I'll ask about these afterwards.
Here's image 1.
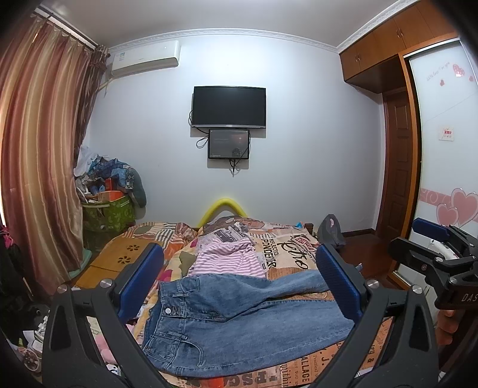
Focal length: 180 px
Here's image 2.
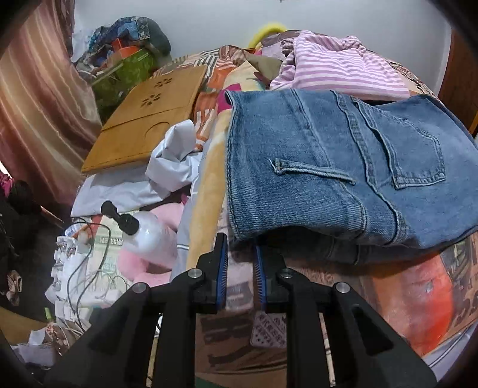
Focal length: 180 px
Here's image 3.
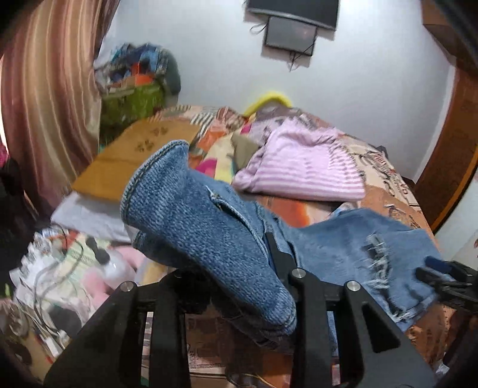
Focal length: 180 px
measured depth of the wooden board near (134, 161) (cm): 52
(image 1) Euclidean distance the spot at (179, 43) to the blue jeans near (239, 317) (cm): 242
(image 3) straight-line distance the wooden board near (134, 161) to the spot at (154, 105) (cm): 109
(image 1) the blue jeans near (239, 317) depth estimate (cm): 42
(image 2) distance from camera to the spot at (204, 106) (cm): 48
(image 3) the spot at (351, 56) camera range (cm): 104
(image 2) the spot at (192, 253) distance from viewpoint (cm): 14
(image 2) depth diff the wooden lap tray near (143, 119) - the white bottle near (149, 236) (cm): 20
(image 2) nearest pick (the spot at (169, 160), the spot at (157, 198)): spot at (169, 160)
